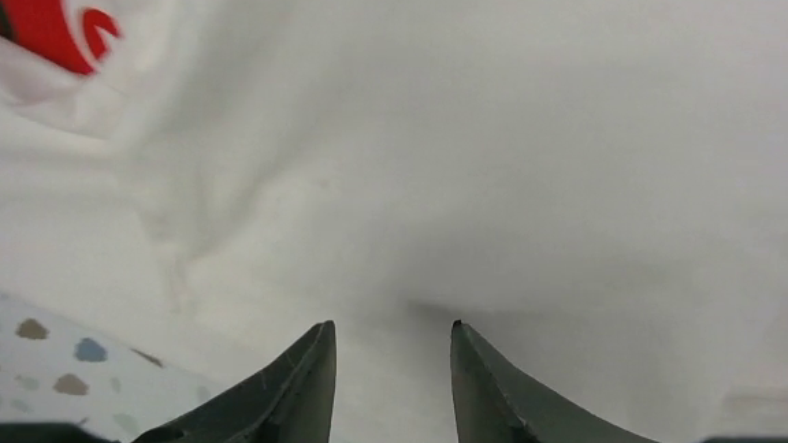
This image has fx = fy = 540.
Q1. Tell the distance of the fingers tips to the white cloth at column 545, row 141. Give it in millimeters.
A1. 71 mm.

